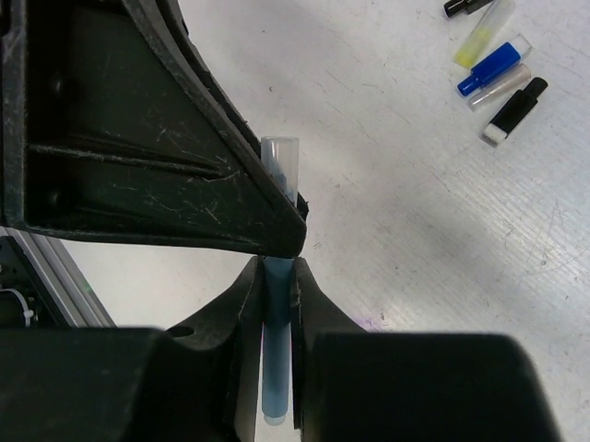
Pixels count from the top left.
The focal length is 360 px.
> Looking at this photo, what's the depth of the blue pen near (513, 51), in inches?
7.9 inches
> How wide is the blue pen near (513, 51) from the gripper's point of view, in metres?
0.013 metres
